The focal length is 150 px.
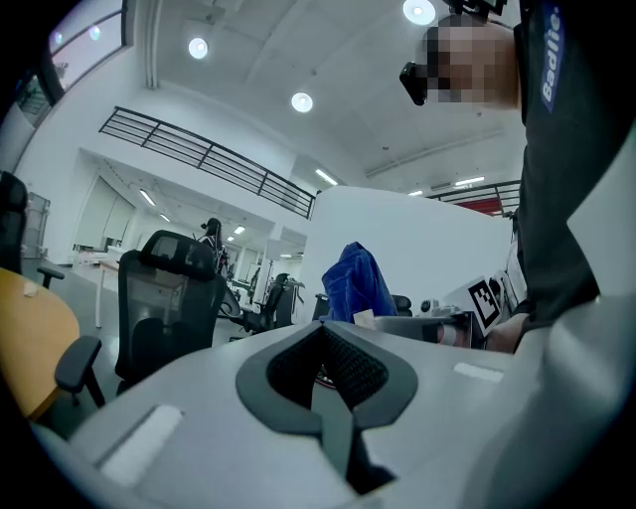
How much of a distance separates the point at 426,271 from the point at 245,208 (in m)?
3.601

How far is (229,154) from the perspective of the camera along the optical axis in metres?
2.905

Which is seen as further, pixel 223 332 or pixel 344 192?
pixel 344 192

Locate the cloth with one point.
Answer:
(357, 282)

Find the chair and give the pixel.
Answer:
(164,297)

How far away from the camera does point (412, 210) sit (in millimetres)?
2109

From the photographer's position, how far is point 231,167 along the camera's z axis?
9.494 ft

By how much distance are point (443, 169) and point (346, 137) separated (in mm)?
3852

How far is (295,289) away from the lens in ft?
9.753

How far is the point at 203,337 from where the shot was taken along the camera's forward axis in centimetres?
54.7

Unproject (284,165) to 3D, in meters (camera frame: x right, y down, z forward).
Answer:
(-1.043, -2.469, 3.981)

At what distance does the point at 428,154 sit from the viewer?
4.008 meters

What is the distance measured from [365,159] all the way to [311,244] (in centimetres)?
399.1

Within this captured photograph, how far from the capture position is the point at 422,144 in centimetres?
378.0

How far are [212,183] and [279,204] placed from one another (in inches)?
66.01

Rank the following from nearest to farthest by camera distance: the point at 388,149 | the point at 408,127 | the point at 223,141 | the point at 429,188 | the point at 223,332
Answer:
the point at 223,332 < the point at 223,141 < the point at 408,127 < the point at 388,149 < the point at 429,188

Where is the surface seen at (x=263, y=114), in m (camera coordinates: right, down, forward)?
(-1.566, -3.745, 3.159)

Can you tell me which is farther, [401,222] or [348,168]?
[348,168]

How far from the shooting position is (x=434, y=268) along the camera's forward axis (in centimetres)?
169.5
